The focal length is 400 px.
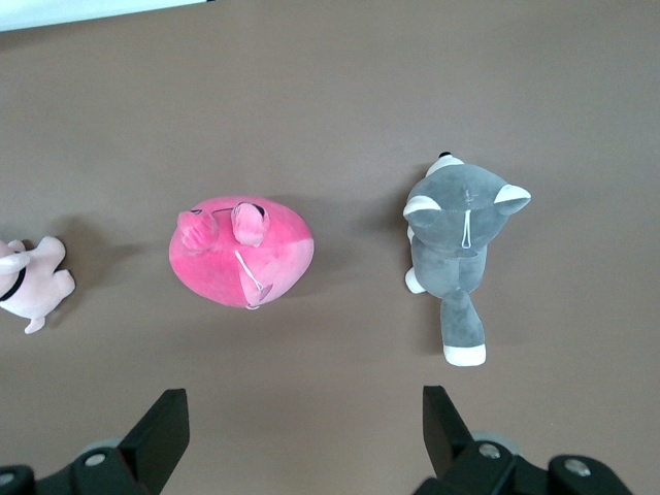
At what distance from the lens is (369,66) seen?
0.578 metres

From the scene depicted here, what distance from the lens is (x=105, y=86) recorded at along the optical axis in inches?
23.54

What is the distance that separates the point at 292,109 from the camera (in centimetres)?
59.0

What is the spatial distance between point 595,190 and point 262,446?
651 millimetres

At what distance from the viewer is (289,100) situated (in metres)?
0.588

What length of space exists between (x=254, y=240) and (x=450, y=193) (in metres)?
0.223

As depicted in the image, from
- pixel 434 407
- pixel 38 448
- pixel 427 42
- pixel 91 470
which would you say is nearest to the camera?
pixel 91 470

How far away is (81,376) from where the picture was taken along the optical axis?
0.651 m

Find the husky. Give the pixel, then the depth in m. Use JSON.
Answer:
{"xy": [459, 242], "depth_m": 0.462}

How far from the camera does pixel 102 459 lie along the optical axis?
10.3cm

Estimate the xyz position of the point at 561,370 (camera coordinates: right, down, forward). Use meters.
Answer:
(0.355, 0.189, 0.613)

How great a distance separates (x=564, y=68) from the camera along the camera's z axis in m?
0.566

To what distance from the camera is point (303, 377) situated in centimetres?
63.5

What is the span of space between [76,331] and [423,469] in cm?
60.6

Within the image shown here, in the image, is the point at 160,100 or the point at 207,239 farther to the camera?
the point at 160,100

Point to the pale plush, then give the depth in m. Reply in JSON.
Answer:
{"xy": [31, 284], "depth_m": 0.568}

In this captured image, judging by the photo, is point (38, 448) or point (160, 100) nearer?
point (160, 100)

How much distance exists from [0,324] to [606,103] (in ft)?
3.275

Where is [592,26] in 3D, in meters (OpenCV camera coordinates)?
(0.367, -0.315, 0.559)
